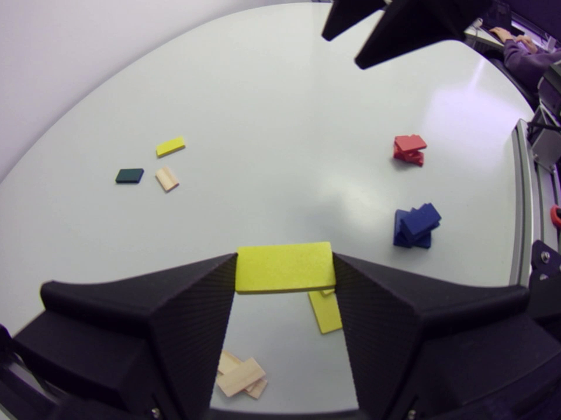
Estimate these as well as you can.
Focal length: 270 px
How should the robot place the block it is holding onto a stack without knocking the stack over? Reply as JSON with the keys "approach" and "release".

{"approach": "Line the block up over the stack and lower it slowly while keeping it level", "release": "Open the fingers gently once the block is resting on the stack, then lift straight up"}

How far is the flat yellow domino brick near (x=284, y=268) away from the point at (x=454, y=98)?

48.5 cm

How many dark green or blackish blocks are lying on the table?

Just one.

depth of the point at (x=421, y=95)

39.5 cm

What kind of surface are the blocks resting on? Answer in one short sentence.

They are resting on a smooth, white, slightly shiny table.

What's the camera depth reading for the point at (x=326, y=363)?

20.1 cm

